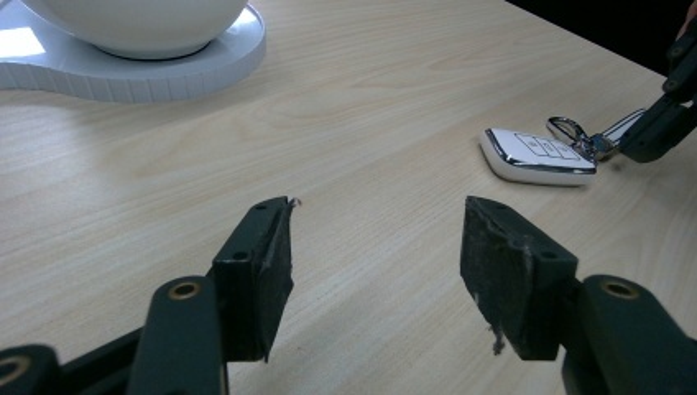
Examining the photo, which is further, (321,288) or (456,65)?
(456,65)

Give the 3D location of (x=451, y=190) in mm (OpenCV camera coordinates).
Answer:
(61, -5, 211)

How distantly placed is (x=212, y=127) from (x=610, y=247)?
0.239m

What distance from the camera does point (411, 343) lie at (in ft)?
0.469

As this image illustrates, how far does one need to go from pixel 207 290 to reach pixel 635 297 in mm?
77

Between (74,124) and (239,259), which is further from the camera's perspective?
(74,124)

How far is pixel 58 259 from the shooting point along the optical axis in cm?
13.9

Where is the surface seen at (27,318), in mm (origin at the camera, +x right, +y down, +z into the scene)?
(-111, 42, 123)

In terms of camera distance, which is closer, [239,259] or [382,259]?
[239,259]

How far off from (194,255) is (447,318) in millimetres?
111

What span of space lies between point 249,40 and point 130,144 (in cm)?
11.8

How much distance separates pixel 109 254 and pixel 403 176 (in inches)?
5.90

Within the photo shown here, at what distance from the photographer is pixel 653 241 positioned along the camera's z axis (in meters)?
0.213

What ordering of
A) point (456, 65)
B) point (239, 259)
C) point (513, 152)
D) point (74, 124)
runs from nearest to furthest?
1. point (239, 259)
2. point (74, 124)
3. point (513, 152)
4. point (456, 65)

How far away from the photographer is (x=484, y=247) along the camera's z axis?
0.297 feet

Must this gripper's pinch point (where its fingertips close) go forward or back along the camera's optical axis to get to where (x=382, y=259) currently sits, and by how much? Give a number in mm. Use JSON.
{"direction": "forward", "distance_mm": 55}

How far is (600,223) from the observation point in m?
0.215

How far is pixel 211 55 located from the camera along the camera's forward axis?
0.235 meters

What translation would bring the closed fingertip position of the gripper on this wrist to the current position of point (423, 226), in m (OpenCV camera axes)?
(0.030, 0.007, 0.074)

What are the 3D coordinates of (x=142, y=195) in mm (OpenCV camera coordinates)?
(-97, -1, 167)

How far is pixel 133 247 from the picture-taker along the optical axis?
0.148 m

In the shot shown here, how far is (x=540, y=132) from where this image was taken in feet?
0.902

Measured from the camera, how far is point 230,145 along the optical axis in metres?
0.201

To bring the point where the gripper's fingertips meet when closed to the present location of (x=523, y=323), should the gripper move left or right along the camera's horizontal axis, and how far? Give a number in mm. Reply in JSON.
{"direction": "right", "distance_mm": 27}

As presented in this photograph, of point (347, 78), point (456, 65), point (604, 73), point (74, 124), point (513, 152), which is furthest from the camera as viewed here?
point (604, 73)

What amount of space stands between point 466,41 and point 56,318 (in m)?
0.394

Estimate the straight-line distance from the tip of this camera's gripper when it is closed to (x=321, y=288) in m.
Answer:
0.054
